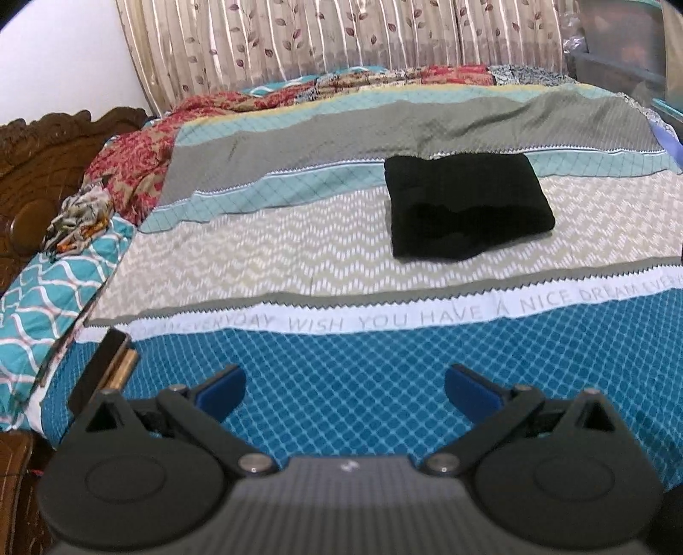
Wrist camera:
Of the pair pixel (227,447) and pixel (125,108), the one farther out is pixel (125,108).
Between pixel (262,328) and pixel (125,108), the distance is 148.1 cm.
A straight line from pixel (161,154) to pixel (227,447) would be 104.1 cm long.
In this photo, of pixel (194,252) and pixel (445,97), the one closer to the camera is pixel (194,252).
